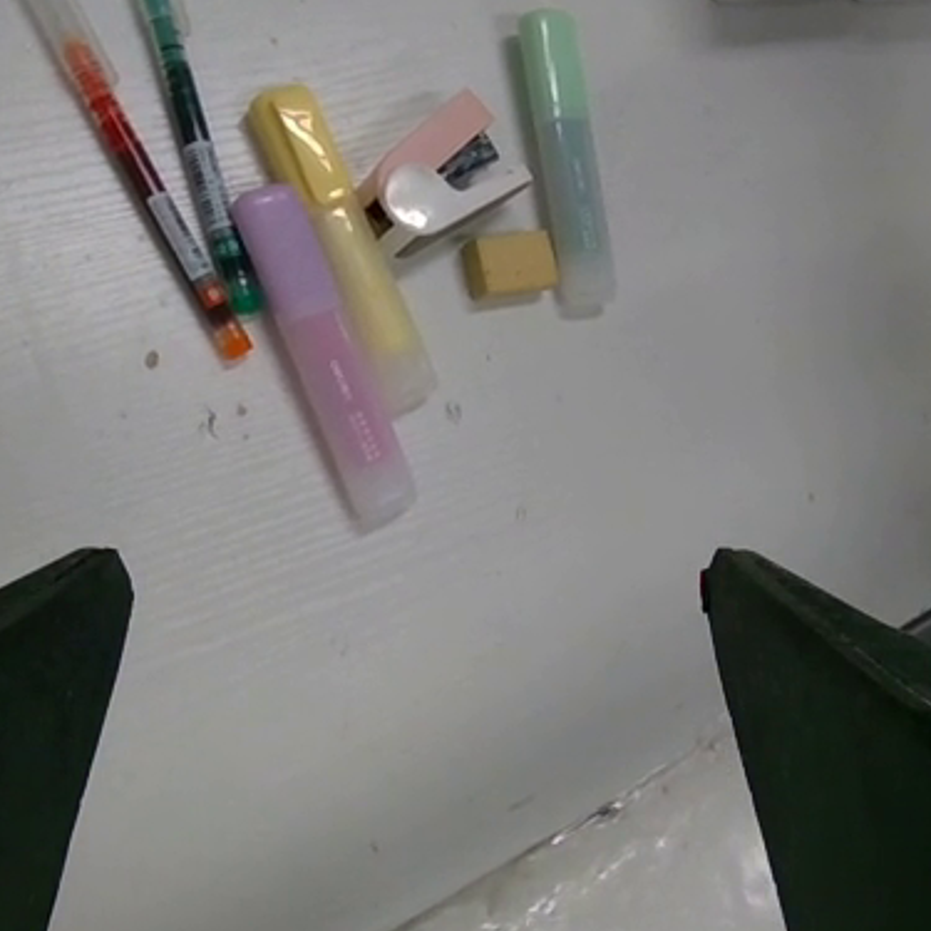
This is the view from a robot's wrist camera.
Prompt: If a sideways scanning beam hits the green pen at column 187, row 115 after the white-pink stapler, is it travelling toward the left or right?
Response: left

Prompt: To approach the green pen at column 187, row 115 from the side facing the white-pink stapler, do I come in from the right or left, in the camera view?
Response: right

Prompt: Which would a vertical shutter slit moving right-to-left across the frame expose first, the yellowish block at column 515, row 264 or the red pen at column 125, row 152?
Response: the yellowish block

